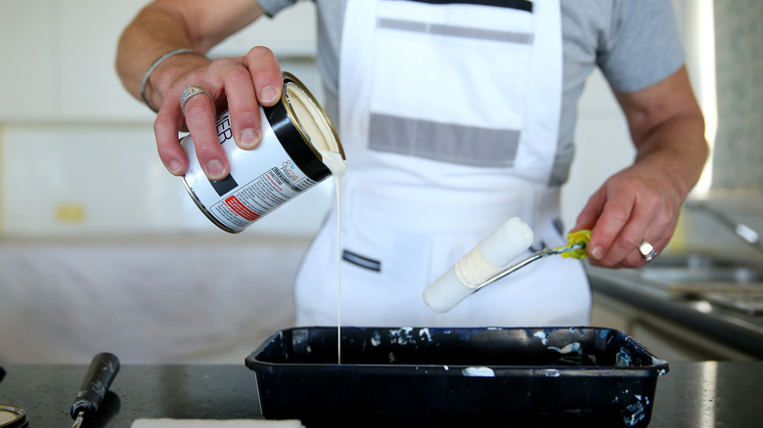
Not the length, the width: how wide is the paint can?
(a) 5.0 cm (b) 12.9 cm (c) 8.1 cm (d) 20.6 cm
c

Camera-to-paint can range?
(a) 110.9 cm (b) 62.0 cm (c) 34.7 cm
b

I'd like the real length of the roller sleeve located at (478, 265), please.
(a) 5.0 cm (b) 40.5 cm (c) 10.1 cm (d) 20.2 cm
c

